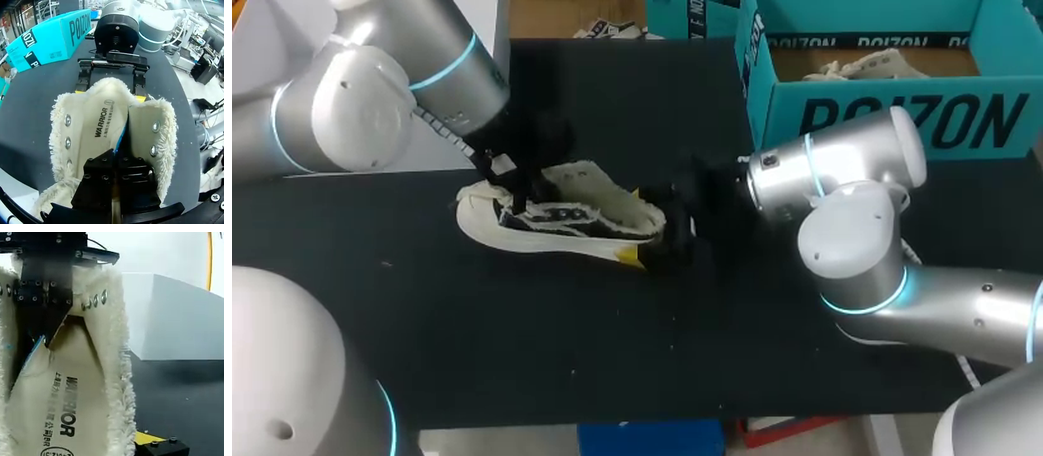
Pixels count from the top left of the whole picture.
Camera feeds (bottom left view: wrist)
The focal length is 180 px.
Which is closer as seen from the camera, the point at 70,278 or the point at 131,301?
the point at 70,278

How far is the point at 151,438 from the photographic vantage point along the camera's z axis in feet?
0.296

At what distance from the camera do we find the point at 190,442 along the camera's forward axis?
0.142 meters

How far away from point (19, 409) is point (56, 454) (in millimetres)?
35

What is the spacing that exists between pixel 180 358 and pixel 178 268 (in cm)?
155.9

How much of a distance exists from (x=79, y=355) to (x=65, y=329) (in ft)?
0.104

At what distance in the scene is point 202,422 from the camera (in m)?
0.172

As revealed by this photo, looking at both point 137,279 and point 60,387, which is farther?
point 137,279

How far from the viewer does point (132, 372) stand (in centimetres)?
25.5

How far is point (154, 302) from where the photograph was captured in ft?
0.903

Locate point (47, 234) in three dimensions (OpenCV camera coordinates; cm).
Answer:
(-5.1, -10.6, 14.3)

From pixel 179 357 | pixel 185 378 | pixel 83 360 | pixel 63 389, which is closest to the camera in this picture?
pixel 63 389

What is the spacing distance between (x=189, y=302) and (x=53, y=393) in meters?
0.282

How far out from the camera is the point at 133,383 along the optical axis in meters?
0.229

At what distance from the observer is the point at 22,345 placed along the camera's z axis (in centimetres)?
12.7

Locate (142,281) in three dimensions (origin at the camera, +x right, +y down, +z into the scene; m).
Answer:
(0.055, -0.103, 0.288)

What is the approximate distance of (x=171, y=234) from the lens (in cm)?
146.0
